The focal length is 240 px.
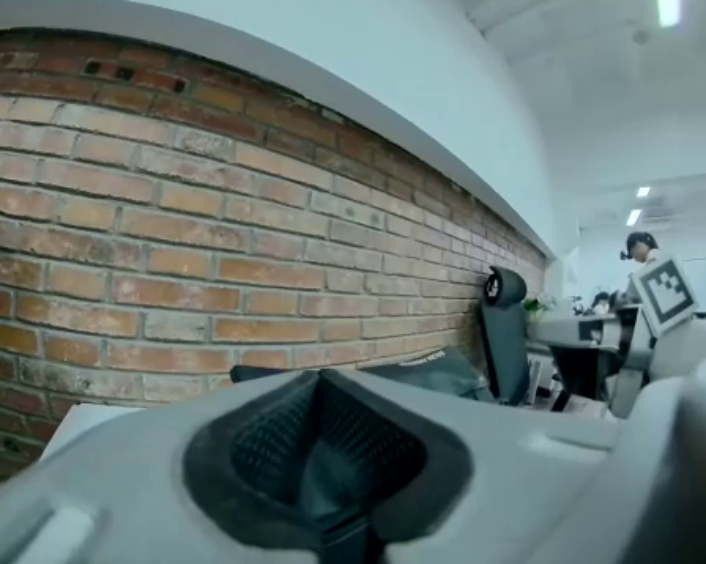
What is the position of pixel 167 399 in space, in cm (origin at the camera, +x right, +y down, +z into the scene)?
(-32.6, 22.4, 33.6)

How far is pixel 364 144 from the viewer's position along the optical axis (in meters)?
0.59

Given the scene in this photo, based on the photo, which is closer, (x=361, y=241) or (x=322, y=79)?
(x=322, y=79)

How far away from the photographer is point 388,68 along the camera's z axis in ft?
1.46

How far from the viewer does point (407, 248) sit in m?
0.71

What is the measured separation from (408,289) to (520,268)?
129.7cm

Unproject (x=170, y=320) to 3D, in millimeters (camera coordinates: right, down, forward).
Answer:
(-311, 74, 341)

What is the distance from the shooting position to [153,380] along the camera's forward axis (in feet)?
1.05

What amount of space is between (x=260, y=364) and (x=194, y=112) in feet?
1.72

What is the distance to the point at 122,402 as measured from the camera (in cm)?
28.3

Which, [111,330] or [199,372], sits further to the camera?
[199,372]

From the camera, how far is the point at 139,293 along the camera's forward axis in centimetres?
30.5

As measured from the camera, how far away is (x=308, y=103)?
47.4 cm

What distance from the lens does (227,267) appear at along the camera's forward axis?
0.40 metres

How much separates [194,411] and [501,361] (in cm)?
109.9

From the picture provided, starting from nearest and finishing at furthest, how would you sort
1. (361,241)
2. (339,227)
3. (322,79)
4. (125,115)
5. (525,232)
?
(125,115) → (322,79) → (339,227) → (361,241) → (525,232)

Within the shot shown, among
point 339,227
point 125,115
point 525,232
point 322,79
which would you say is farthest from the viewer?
point 525,232

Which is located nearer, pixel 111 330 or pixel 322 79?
pixel 111 330

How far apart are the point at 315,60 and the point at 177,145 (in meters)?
0.31

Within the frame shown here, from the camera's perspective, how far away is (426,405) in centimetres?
8.2

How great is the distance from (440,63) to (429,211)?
1.703 feet

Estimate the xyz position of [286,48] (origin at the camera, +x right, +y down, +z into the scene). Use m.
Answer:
(-0.106, -0.412, 0.293)

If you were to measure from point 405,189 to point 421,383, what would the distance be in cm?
60.8
